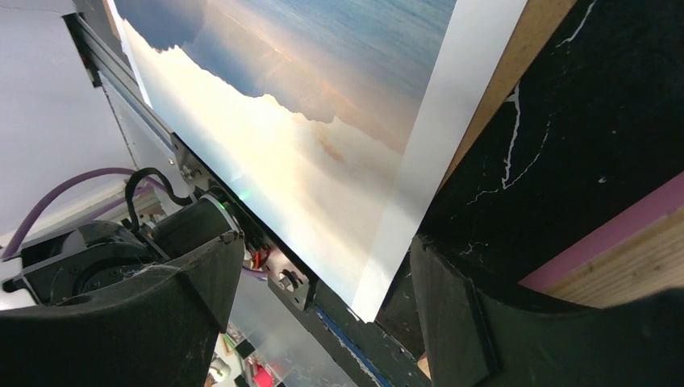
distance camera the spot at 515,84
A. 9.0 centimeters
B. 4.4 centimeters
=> A.
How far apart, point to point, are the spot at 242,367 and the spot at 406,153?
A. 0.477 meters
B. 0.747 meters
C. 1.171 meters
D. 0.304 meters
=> B.
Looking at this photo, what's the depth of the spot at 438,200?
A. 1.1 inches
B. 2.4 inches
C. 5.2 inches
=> C.
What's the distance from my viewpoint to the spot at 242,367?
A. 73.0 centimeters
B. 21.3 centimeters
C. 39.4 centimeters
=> A.
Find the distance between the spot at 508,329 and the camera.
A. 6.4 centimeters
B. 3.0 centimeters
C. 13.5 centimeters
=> A.
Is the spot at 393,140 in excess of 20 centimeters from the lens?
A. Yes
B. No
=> B.
